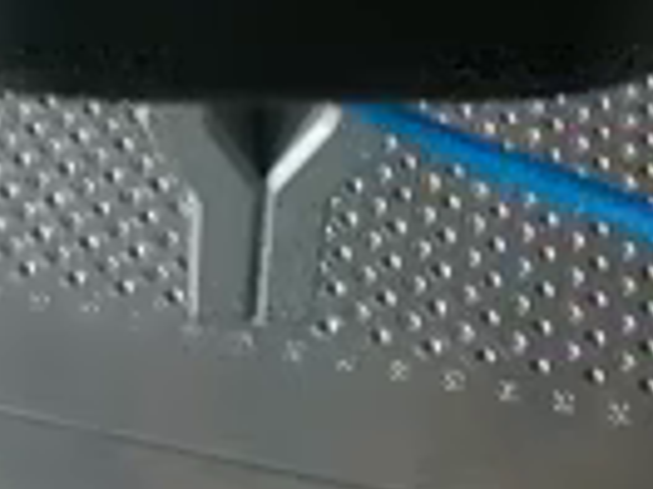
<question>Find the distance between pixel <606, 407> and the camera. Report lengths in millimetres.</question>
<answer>570 mm.</answer>
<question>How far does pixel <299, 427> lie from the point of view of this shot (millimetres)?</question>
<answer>546 mm.</answer>
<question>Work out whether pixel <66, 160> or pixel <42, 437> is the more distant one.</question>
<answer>Pixel <66, 160>.</answer>
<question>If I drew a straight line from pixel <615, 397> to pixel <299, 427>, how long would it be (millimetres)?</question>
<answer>119 mm.</answer>
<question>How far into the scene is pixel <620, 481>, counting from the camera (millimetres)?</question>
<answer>549 mm.</answer>
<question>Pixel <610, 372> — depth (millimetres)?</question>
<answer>582 mm.</answer>
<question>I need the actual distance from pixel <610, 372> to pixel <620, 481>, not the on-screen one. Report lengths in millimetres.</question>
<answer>49 mm.</answer>
